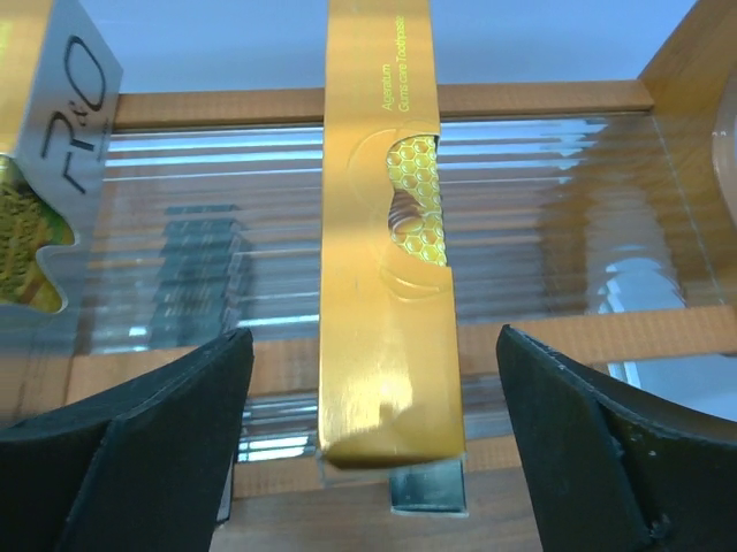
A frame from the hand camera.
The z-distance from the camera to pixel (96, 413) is 7.9 cm.
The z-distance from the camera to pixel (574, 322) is 18.3 cm.
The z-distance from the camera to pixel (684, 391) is 33.6 cm.
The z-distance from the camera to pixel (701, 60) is 19.6 cm.
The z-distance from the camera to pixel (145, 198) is 19.2 cm.
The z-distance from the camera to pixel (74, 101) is 17.2 cm.
